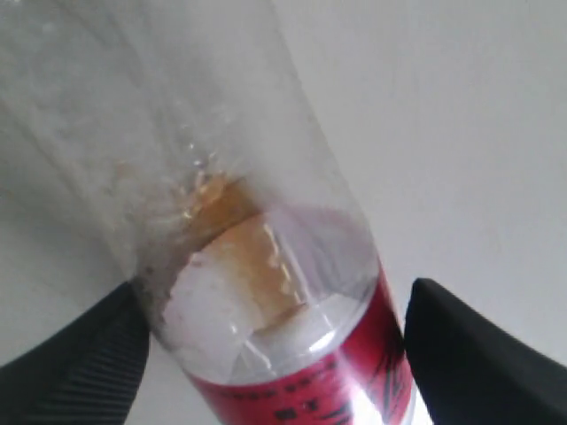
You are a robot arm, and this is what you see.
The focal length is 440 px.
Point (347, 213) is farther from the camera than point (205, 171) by 3.0 cm.
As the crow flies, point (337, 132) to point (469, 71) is 6.2 cm.
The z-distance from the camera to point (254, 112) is 13.2 cm.
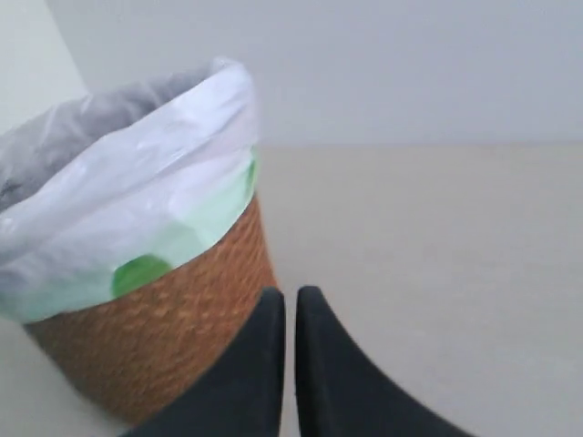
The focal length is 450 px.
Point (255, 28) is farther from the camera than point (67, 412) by 29.5 cm.
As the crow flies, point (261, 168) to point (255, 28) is 23.6 cm.
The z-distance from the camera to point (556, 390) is 33.4 cm.
